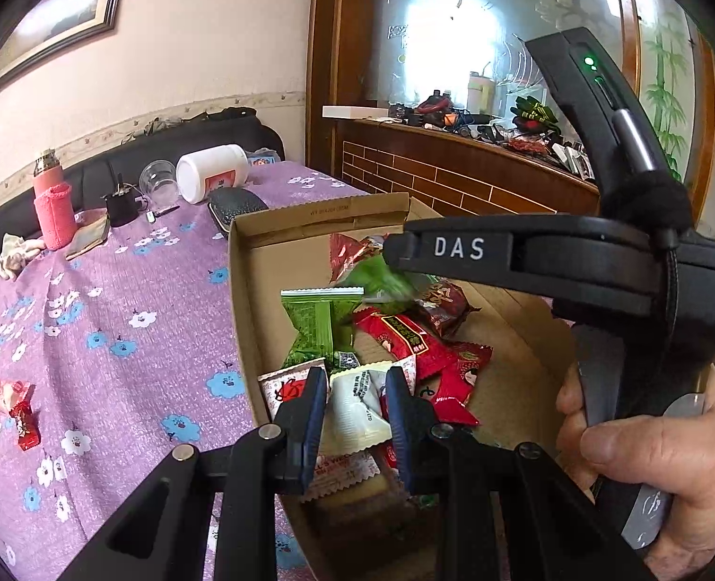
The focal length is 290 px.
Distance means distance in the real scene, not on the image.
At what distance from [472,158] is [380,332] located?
2.592ft

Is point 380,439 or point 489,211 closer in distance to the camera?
point 380,439

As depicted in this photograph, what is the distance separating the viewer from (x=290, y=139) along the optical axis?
5.443 ft

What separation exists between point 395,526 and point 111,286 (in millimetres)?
332

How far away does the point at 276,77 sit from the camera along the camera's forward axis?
4.505 ft

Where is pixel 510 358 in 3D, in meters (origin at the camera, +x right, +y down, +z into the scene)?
(0.113, 0.049, 0.189)

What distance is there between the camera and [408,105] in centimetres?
111.5

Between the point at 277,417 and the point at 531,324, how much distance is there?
202mm

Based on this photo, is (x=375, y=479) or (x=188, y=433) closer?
(x=375, y=479)

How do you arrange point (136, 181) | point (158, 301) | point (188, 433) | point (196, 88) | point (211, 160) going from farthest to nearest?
point (196, 88)
point (136, 181)
point (211, 160)
point (158, 301)
point (188, 433)

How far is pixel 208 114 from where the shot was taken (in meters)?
1.208

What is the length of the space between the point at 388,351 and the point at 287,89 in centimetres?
186.9

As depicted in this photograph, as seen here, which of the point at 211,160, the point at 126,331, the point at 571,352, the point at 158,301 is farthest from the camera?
the point at 211,160

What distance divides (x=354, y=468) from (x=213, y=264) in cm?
24.3

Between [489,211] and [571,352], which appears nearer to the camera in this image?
[571,352]

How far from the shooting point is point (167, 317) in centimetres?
20.8

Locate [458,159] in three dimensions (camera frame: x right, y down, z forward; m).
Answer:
(0.314, -0.408, 0.800)

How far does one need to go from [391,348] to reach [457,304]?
55mm

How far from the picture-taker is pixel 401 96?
1.120 meters

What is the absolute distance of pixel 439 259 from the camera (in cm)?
9.1

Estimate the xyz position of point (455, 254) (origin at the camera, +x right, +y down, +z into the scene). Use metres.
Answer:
(0.030, -0.011, 0.085)

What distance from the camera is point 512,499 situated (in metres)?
0.055

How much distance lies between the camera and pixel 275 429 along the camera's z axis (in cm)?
7.8
